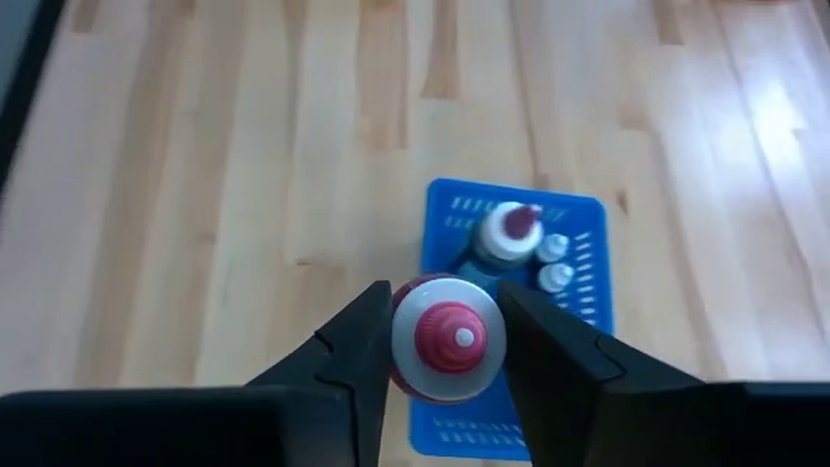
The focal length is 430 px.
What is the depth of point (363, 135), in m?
0.329
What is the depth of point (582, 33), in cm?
39.1
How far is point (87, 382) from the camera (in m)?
0.253
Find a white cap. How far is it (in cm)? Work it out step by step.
Position in the image: (554, 278)
Opposite edges: (537, 278), (572, 278)
Size in pixels = 572 - 537 = 35 px
Real size: about 2.2 cm
Depth = focal length * real size / size in pixels = 430 * 2.2 / 35 = 27.0 cm
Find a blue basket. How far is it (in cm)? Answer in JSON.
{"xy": [468, 430], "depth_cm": 24.5}
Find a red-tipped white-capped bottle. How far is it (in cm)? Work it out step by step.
Position in the image: (448, 322)
Opposite edges: (448, 275), (448, 402)
Size in pixels = 402 - 275 = 127 px
Real size: about 2.7 cm
Depth = focal length * real size / size in pixels = 430 * 2.7 / 127 = 9.1 cm
